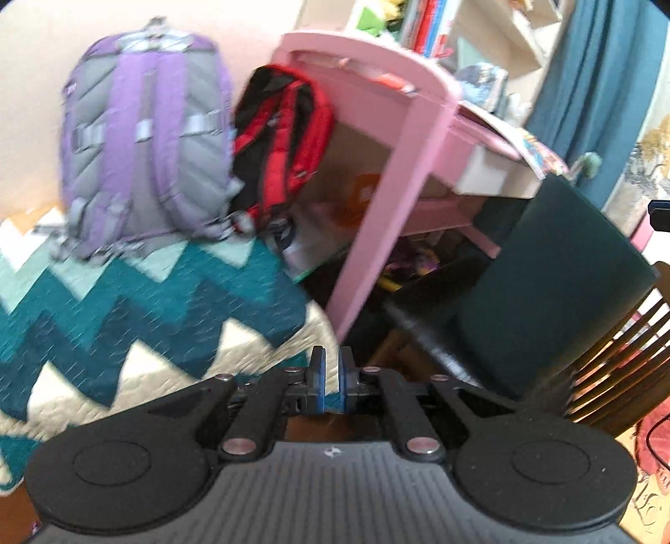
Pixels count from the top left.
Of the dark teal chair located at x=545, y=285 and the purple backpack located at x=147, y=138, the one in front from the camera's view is the dark teal chair.
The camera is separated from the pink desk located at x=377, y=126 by 0.456 m.
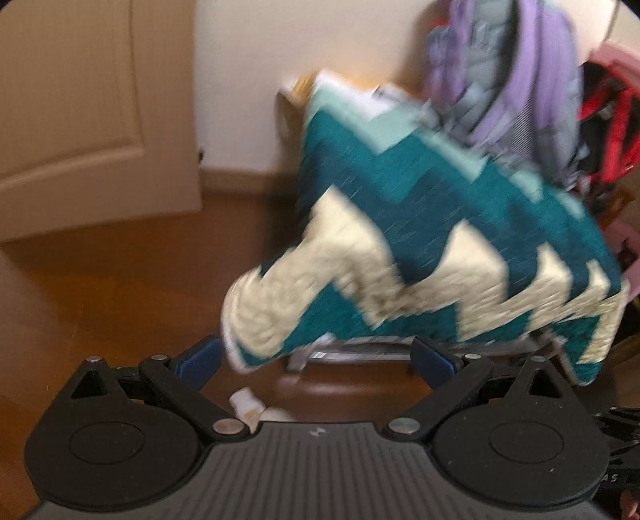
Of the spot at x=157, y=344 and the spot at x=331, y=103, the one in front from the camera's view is the spot at x=331, y=103.
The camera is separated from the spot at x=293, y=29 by 0.455 m.
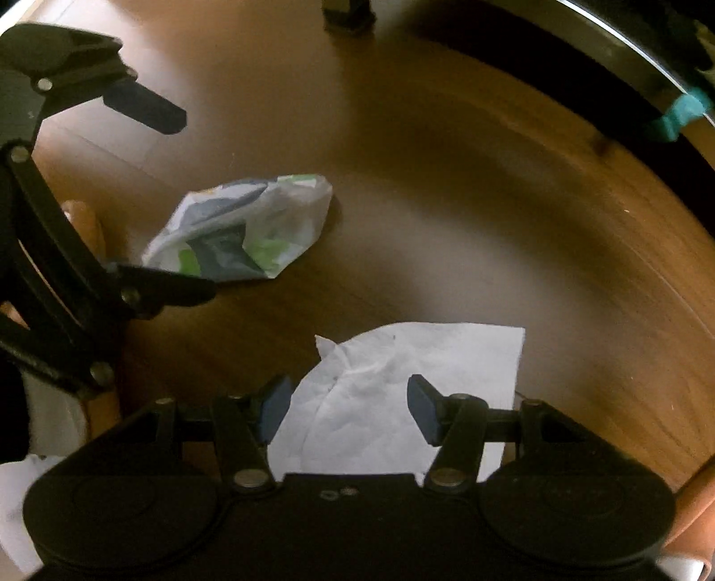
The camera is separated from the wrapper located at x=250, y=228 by 0.188 m.
